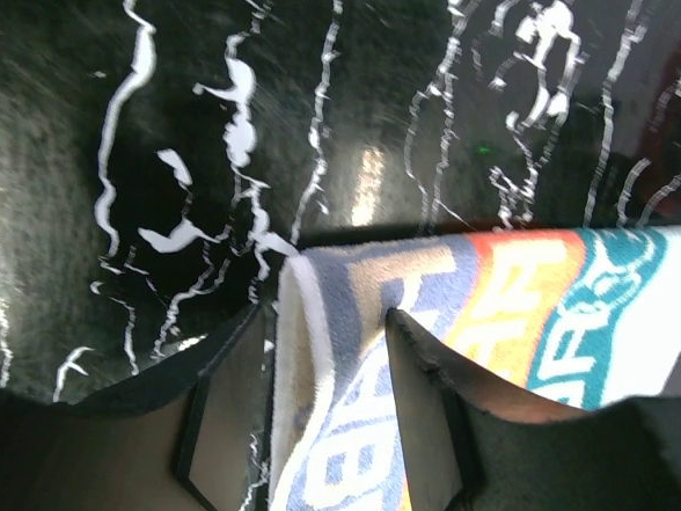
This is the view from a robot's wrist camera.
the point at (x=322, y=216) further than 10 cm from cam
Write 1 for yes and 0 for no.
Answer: 1
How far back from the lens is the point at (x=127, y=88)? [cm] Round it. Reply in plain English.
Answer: Depth: 11 cm.
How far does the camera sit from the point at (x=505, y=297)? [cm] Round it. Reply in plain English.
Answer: Roughly 19 cm from the viewpoint.
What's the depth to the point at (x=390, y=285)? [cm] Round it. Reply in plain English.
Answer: I'd say 15 cm.
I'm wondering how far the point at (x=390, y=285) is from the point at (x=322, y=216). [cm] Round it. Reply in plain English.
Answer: It's about 3 cm.
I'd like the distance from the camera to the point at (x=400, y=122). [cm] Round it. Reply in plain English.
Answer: Around 15 cm.
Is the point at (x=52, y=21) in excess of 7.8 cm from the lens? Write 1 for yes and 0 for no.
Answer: 1
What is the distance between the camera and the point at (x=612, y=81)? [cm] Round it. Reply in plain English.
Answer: That's 19 cm.
